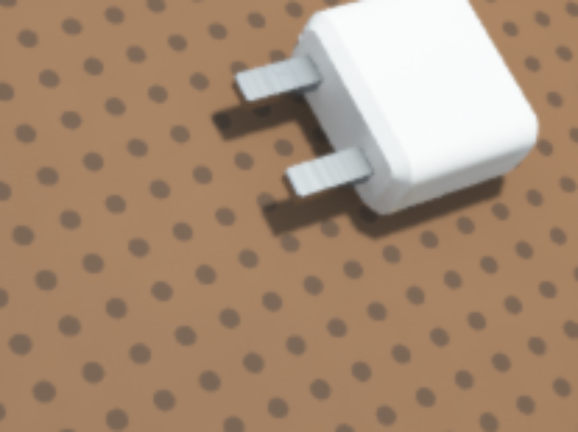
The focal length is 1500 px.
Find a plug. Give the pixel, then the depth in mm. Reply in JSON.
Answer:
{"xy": [400, 98], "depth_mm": 294}

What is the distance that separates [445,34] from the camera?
306 millimetres

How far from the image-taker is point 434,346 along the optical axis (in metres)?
0.29

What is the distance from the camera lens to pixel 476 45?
30.7 centimetres

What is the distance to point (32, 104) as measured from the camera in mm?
289

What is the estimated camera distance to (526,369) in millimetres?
299

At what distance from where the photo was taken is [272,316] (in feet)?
0.94
